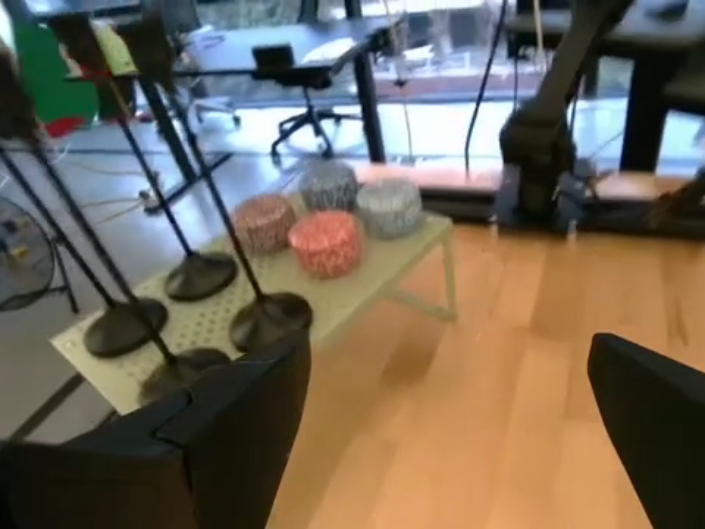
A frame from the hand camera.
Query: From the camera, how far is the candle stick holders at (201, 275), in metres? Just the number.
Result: 0.46
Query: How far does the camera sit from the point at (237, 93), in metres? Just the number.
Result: 4.02
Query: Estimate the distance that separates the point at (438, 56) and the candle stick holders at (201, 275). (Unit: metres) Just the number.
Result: 3.22
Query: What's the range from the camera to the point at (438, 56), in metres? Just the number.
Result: 3.24
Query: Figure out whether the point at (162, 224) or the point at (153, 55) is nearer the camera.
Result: point at (153, 55)
